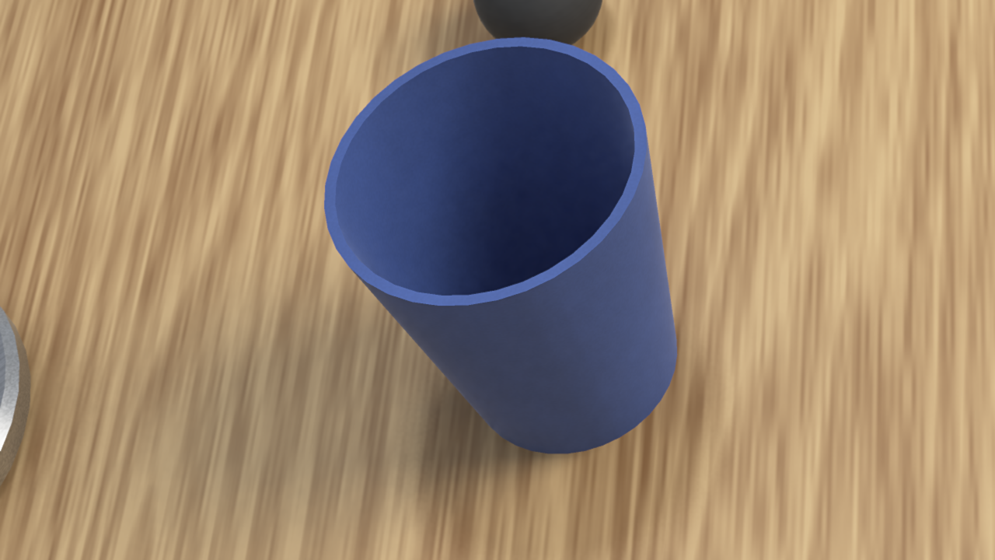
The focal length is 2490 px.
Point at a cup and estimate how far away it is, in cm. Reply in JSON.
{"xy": [501, 212], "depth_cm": 68.8}
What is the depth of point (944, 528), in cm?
63.3
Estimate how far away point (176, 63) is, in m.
0.809
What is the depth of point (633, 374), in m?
0.657
